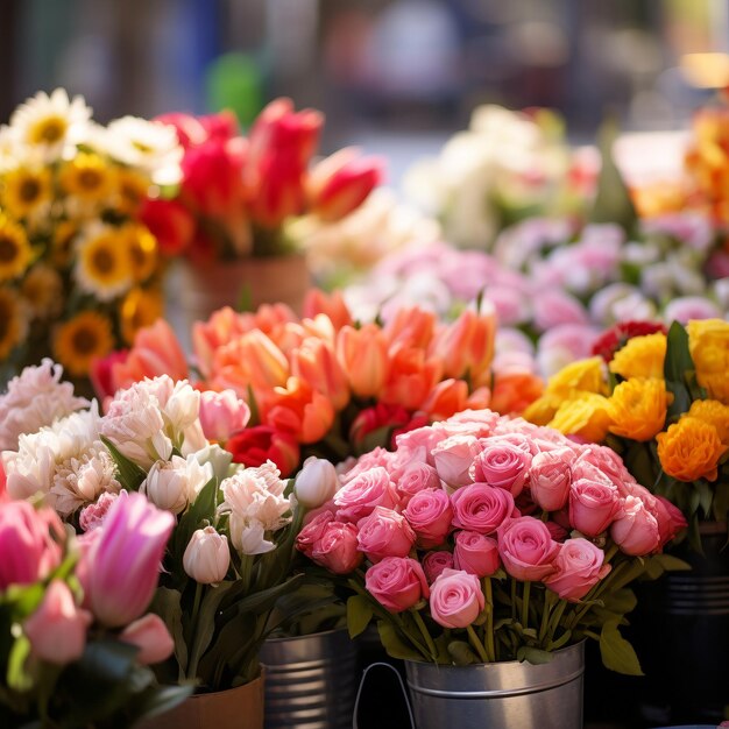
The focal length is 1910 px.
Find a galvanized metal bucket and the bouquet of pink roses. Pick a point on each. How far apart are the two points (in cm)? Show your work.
Galvanized metal bucket: pixel (499, 692), depth ≈ 148.1 cm
Bouquet of pink roses: pixel (493, 543), depth ≈ 147.1 cm
Difference in the image plane ≈ 11.7 cm
Depth difference = 148.1 - 147.1 = 1.0 cm
Total distance = sqrt(difference in the image plane^2 + depth difference^2) = sqrt(11.7^2 + 1.0^2) = 11.7 cm
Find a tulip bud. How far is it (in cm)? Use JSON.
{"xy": [57, 627], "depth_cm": 121.7}
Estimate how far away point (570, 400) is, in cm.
173.6
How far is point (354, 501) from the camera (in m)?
1.511
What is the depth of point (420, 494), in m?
1.497
